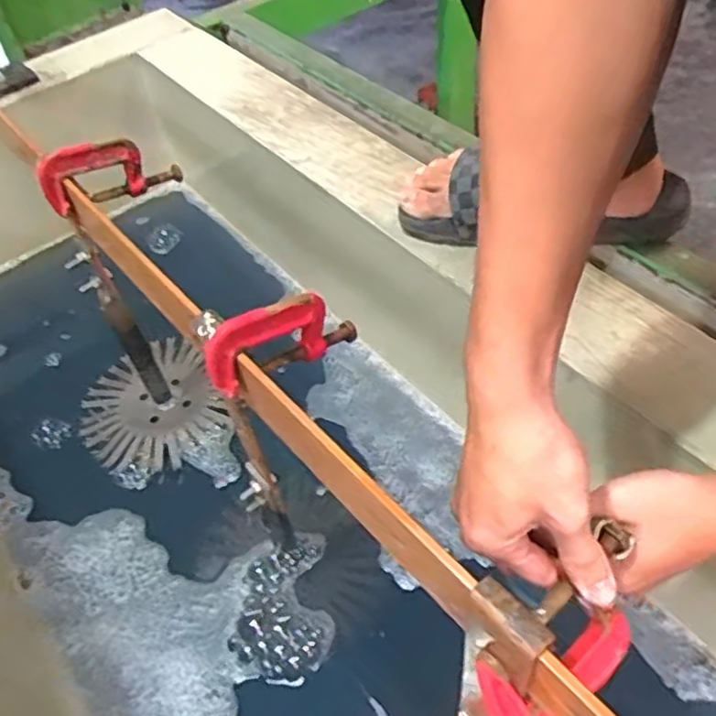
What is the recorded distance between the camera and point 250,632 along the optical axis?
0.66 meters

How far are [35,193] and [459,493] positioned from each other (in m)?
0.97

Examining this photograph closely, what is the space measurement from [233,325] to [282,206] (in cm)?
49.7

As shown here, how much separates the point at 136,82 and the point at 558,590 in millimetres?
971

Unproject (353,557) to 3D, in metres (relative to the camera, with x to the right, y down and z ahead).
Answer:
(-0.005, 0.220, 0.746)

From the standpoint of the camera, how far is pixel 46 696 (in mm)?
619

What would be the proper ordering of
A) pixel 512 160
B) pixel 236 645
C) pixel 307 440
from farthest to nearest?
pixel 236 645 → pixel 307 440 → pixel 512 160

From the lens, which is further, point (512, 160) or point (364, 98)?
point (364, 98)

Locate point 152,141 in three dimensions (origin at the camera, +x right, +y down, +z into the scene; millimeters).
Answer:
(-330, -347, 1083)

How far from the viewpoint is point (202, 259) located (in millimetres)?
1097

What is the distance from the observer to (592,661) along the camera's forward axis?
0.36 m

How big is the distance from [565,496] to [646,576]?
0.11 metres

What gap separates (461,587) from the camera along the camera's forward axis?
1.168ft

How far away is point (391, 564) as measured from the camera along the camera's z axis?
692mm

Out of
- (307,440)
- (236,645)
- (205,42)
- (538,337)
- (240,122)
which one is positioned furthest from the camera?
(205,42)

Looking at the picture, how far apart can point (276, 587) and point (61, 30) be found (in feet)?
3.62

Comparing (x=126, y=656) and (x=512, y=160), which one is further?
(x=126, y=656)

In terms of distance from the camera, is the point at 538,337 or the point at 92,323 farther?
the point at 92,323

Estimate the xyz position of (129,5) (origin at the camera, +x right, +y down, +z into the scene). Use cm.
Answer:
(-47.2, -72.9, 139.5)

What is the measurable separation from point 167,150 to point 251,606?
0.76 m

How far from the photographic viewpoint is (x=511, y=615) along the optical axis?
0.31m

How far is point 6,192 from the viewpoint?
1.02 metres

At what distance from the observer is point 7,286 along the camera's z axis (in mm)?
1045
